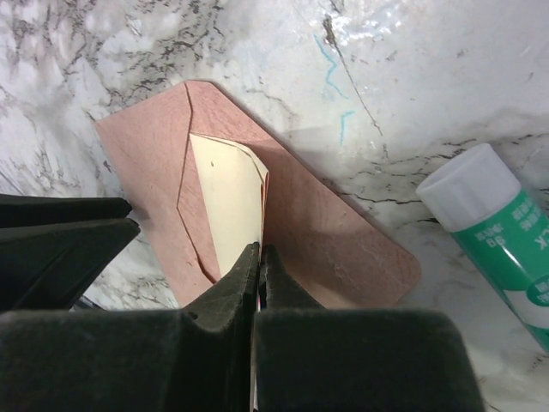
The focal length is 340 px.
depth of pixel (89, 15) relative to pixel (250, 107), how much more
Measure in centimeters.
~3.8 centimeters.
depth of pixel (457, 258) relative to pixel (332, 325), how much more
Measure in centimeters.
~7.0 centimeters.
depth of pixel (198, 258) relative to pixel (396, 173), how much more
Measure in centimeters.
~10.6 centimeters.
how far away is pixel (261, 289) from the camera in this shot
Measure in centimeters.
~10.3 centimeters.
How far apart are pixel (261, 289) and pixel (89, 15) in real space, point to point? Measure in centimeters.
~16.3 centimeters.
